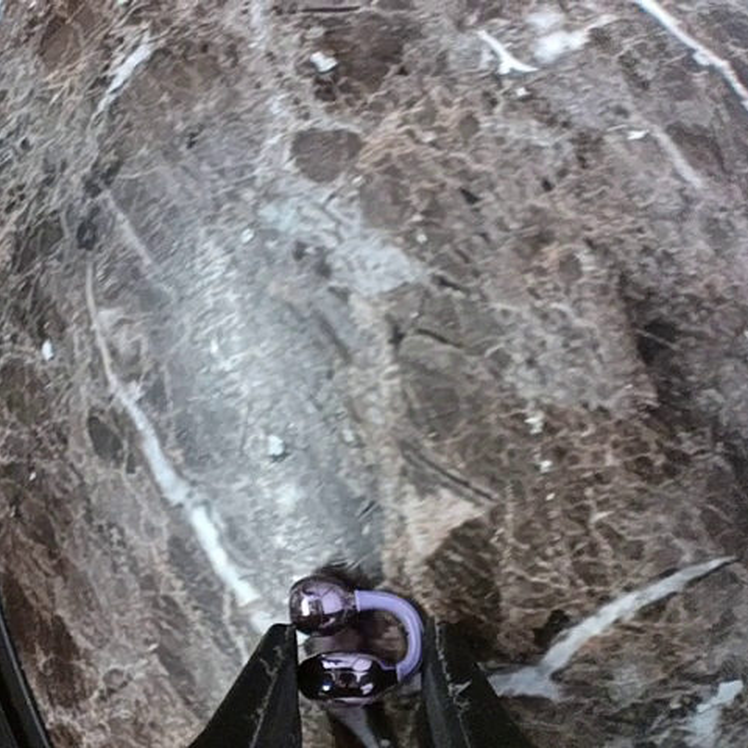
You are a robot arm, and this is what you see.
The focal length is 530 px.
[request] How far is the purple earbud at (321, 603) from the end effector fingertips?
[reply] 0.5 in.
